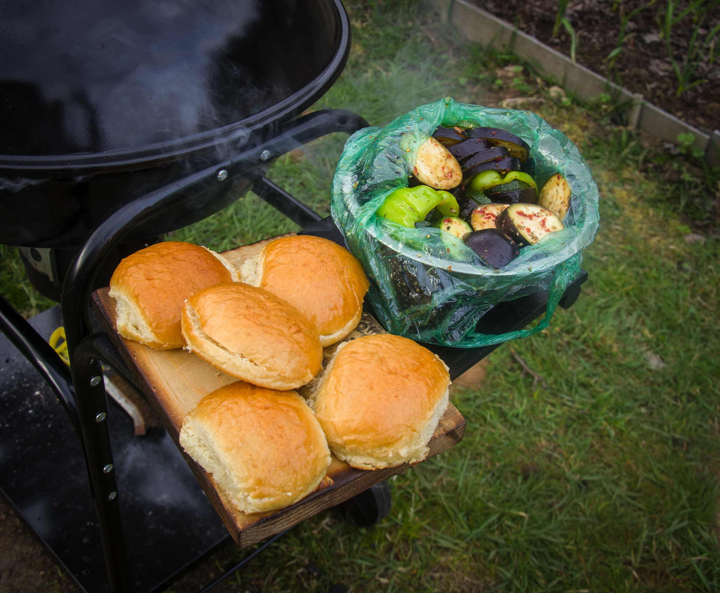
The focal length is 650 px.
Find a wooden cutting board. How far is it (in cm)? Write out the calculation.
Pixel: (201, 377)
Endpoints: (92, 302), (368, 486)
Size in the image = sqrt((368 - 92)^2 + (486 - 302)^2) = 332 px
True size: about 27.8 cm
Distance from the camera = focal length * true size / size in the image = 650 * 27.8 / 332 = 54.4 cm
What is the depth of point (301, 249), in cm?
59.7
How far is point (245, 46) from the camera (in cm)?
61.0
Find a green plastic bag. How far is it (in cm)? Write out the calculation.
Pixel: (443, 260)
Endpoints: (335, 221), (594, 236)
Size in the image = sqrt((594 - 335)^2 + (236 - 221)^2) = 259 px
True size: about 25.2 cm
Distance from the camera = focal length * true size / size in the image = 650 * 25.2 / 259 = 63.2 cm
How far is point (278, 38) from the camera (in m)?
0.637
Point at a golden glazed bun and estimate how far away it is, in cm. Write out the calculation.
Pixel: (256, 445)
Endpoints: (190, 412), (321, 479)
Size in the image = sqrt((321 - 190)^2 + (479 - 412)^2) = 147 px
True size: about 11.1 cm
Distance from the camera = focal length * true size / size in the image = 650 * 11.1 / 147 = 49.1 cm
